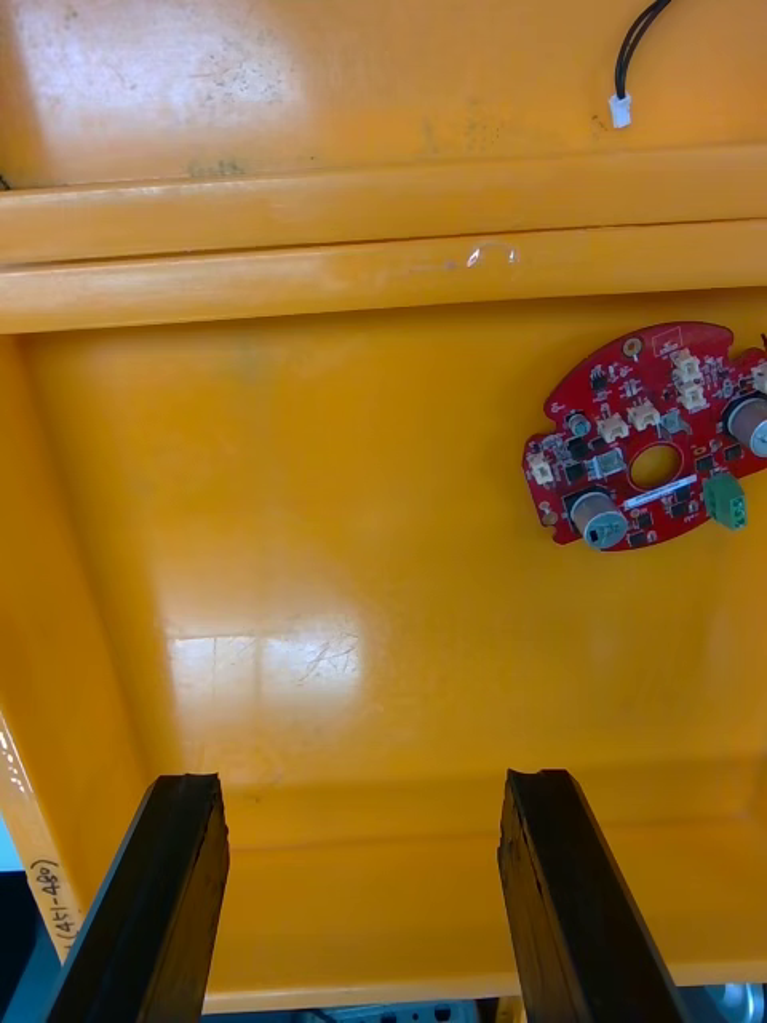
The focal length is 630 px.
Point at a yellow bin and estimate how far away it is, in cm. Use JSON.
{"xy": [272, 363], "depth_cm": 22.0}
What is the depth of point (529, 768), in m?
0.30
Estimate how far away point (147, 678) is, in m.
0.28
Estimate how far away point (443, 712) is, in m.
0.29
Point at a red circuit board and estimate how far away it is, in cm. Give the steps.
Pixel: (643, 368)
Opposite edges: (536, 435), (729, 435)
Size in the image = 729 - 536 = 193 px
Real size ≈ 6.9 cm
Distance from the camera = focal length · real size / size in the image = 630 · 6.9 / 193 = 22.5 cm
